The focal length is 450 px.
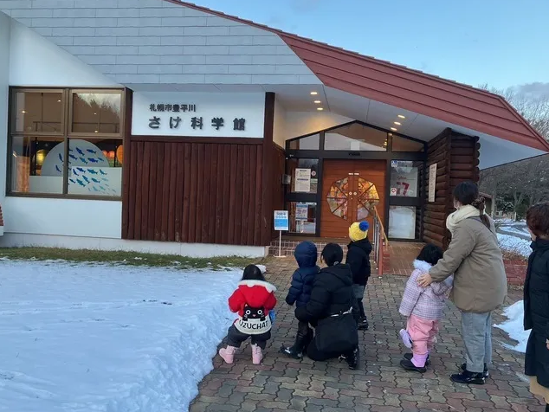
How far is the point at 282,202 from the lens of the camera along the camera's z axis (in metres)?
12.0

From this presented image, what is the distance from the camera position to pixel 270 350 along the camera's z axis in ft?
15.6

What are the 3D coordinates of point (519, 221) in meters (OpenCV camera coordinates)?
(18.21, 1.12, 33.16)

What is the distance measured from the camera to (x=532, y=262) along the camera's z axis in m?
3.19

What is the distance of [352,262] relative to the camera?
510 cm

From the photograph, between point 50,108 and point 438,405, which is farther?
point 50,108

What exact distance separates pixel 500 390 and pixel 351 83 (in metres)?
6.09

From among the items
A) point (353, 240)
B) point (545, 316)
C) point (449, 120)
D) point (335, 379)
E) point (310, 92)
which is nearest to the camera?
point (545, 316)

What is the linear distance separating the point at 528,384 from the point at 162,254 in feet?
25.9

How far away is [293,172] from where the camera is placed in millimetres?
12300

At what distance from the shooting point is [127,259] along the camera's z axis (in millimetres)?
9408

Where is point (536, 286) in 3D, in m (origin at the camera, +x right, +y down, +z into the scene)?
(1.84, 0.56, 3.13)

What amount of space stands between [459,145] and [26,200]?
9.76m

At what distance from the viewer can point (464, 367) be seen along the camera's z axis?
410 centimetres

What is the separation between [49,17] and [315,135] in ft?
21.8

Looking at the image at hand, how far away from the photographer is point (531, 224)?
3139 mm

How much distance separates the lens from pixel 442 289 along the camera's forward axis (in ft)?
13.5

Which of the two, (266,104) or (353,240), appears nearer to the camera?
(353,240)

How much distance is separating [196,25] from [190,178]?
3220 mm

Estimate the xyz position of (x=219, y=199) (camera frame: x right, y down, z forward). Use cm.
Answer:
(-122, -15, 1007)

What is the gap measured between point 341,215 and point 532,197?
71.0 feet

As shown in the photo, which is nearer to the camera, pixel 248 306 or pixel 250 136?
pixel 248 306

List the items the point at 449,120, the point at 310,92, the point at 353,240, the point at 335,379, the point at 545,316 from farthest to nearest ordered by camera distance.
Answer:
the point at 310,92, the point at 449,120, the point at 353,240, the point at 335,379, the point at 545,316
